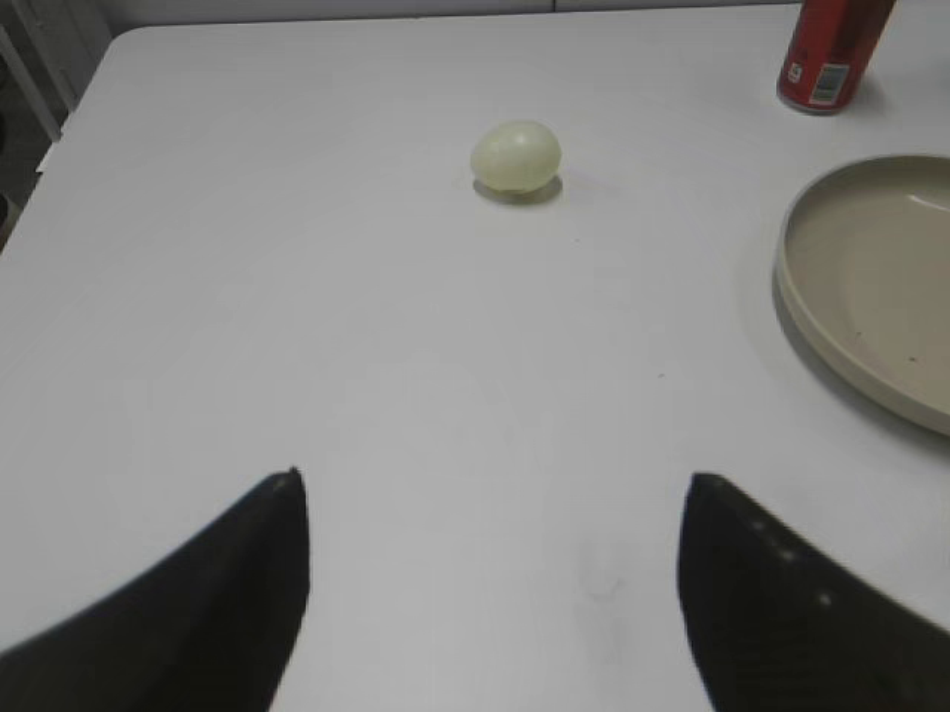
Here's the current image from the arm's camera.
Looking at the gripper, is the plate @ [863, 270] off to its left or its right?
right
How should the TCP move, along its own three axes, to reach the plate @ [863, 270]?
Right 215 millimetres, down 41 millimetres and forward 304 millimetres
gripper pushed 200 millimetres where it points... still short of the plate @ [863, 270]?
Yes
